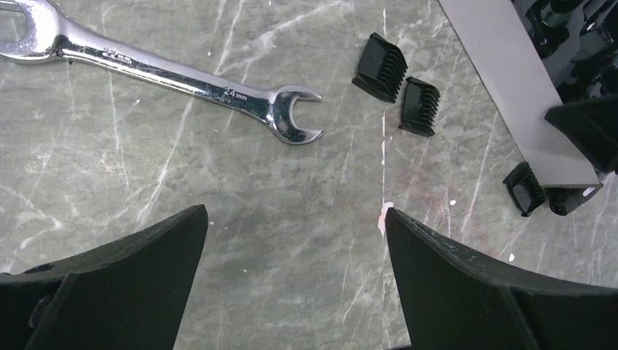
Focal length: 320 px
[request] What advance is still needed to bring the fingertips level with the silver open-end wrench at (57, 40)? Roughly is fine.
[reply] 11 centimeters.
[request] Exercise: find the lateral displacement from the fingertips to the silver open-end wrench at (57, 40). Roughly is fine.
[reply] Left 15 centimeters.
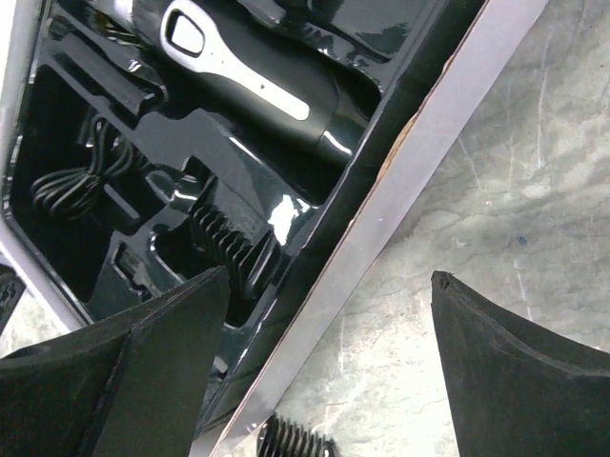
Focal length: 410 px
[request] Exercise: find the lateral displacement from the fingertips to the ribbed black comb attachment at (286, 440). Roughly is fine.
[reply] Left 3 centimeters.
